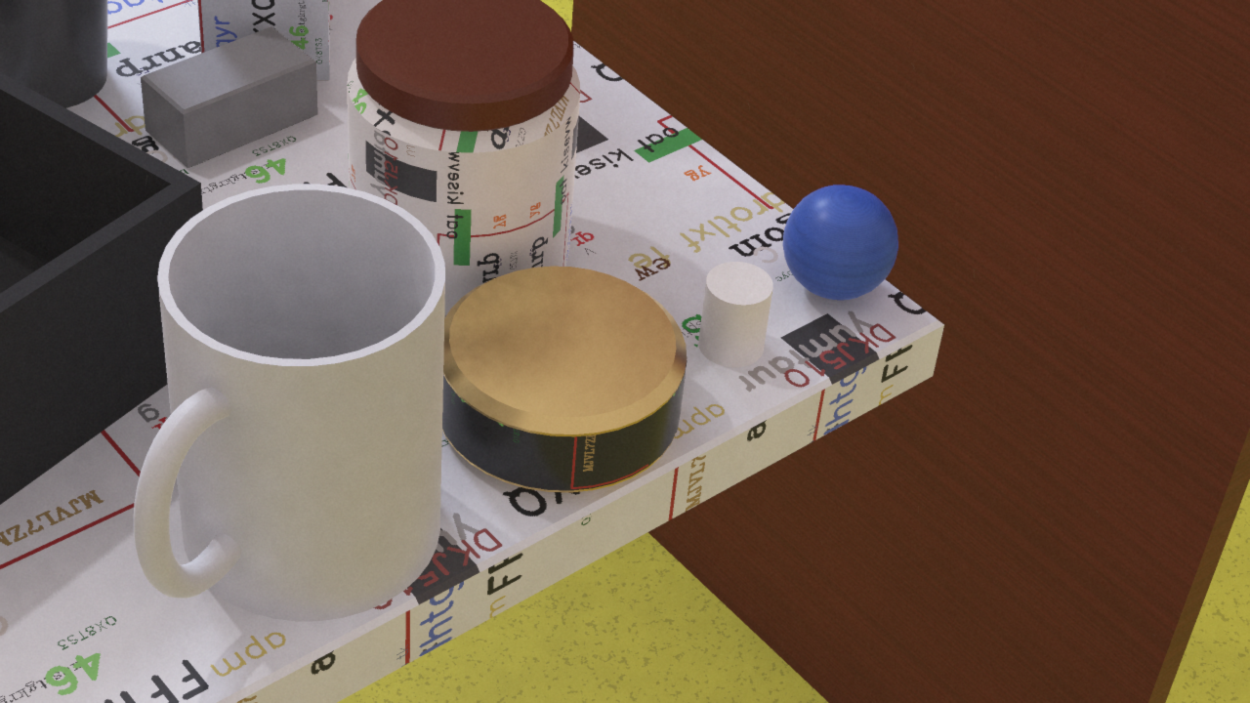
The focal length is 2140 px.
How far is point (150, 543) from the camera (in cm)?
60.8
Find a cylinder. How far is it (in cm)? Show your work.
Pixel: (735, 313)
Edge pixels: (727, 366), (742, 262)
Size in the image = sqrt((742 - 727)**2 + (366 - 262)**2) = 105 px
True size ~ 3.8 cm
Depth = focal length * true size / size in the image = 2140 * 3.8 / 105 = 77.4 cm
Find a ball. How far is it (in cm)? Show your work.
Pixel: (840, 242)
Edge pixels: (783, 242), (897, 242)
Size in the image = 897 - 783 = 114 px
True size ~ 4.2 cm
Depth = focal length * true size / size in the image = 2140 * 4.2 / 114 = 78.8 cm
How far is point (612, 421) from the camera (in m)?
0.701
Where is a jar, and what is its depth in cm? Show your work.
Pixel: (469, 129)
Edge pixels: (349, 158), (575, 158)
Size in the image = 575 - 349 = 226 px
True size ~ 8.0 cm
Depth = focal length * true size / size in the image = 2140 * 8.0 / 226 = 75.8 cm
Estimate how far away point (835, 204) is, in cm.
78.1
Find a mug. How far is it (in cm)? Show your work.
Pixel: (298, 438)
Edge pixels: (284, 619), (295, 184)
Size in the image = sqrt((295 - 284)**2 + (619 - 184)**2) = 435 px
True size ~ 13.5 cm
Depth = focal length * true size / size in the image = 2140 * 13.5 / 435 = 66.4 cm
